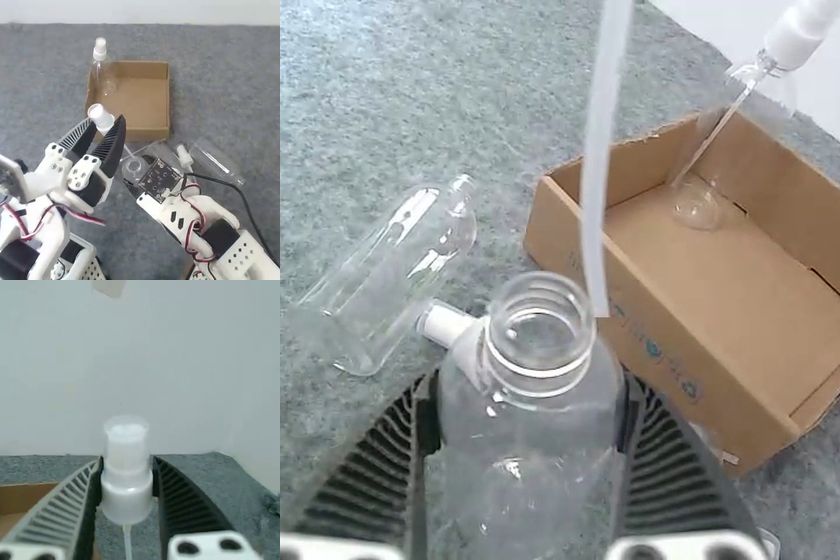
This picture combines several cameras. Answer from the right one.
Question: The cardboard box at (654, 339) closer than 0.5 m to the lens? Answer yes or no.
Answer: yes

Question: How far does the surface at (676, 382) lie from the point of view of this shot?
Answer: 0.232 m.

Question: Please tell me whether the surface at (530, 429) or the surface at (566, 218) is farther from the camera.
Answer: It would be the surface at (566, 218).

Question: Find the distance between the surface at (637, 161) and the camera.
Answer: Close to 0.307 m.

Question: Camera-wise, the surface at (624, 278) or the surface at (343, 60), which is closer?
Answer: The surface at (624, 278).

